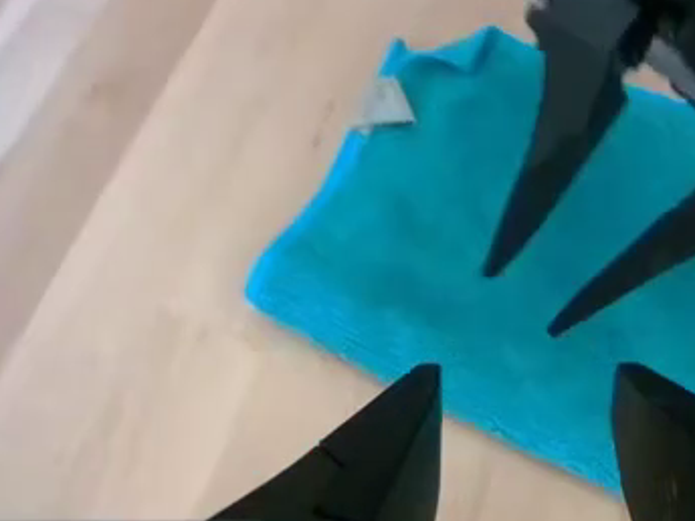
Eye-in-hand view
(1) Work out how far the blue cloth at x=417, y=285 is from the camera's viewpoint.
Solution: The camera is 25.0 centimeters from the blue cloth at x=417, y=285.
(2) I want to know how far pixel x=368, y=124 is from the camera.
Solution: I'd estimate 28.0 centimeters.
(3) the depth at pixel x=15, y=65?
Solution: Its depth is about 32.5 centimeters.
(4) Find how much deeper pixel x=619, y=134 is than pixel x=542, y=483 in this image.
Solution: 3.8 centimeters, approximately.
(5) Pixel x=542, y=483 and the blue cloth at x=417, y=285: distance?
Solution: Best guess: 8.6 centimeters.
(6) What distance separates pixel x=661, y=356 from the camera?
Solution: Its depth is about 22.2 centimeters.
(7) More than 40 centimeters between the camera and pixel x=526, y=311? Write 1 for yes and 0 for no.
Solution: 0
(8) What's the camera's distance to pixel x=138, y=29?
Solution: Somewhere near 32.0 centimeters.
